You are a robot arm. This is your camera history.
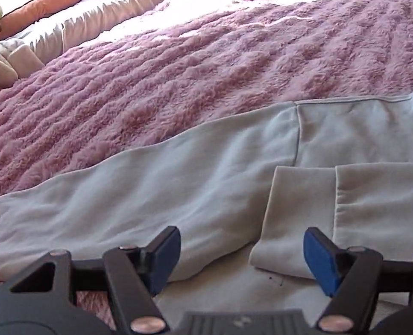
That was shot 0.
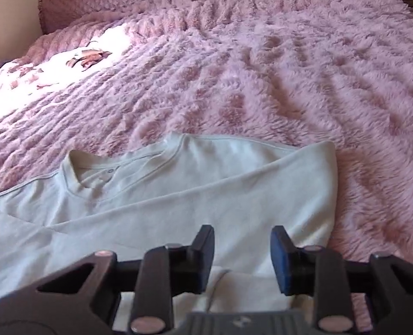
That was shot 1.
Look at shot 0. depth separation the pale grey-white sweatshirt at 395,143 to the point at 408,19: 331 mm
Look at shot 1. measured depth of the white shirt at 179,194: 322 mm
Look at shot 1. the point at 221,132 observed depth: 412 mm
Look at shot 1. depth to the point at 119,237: 296 mm
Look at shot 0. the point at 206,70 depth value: 517 mm
